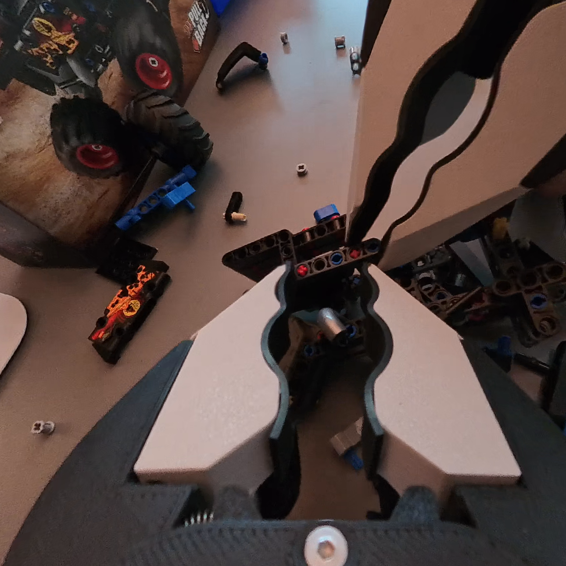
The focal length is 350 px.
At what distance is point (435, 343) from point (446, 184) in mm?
51

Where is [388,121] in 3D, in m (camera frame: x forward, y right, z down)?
(0.114, 0.035, -0.052)

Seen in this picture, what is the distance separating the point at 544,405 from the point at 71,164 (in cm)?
28.7

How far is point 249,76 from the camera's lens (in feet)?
1.042

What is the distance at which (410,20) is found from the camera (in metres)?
0.102

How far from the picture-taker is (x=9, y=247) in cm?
25.6

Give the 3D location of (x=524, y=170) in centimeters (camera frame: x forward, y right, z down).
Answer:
(8.9, 6.5, -3.0)

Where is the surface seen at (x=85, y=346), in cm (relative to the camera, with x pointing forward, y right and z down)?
(23.7, -12.0, 4.1)

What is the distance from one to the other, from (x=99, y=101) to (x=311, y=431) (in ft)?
0.786

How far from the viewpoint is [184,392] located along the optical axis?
81 mm

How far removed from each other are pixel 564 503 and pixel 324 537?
0.040m

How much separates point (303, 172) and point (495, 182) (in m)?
0.166

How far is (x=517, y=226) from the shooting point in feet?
0.614

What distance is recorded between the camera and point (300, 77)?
299mm

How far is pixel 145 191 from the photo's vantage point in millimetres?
286

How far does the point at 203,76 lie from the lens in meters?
0.335

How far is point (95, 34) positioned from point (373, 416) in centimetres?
27.9

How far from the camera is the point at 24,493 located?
0.203 metres
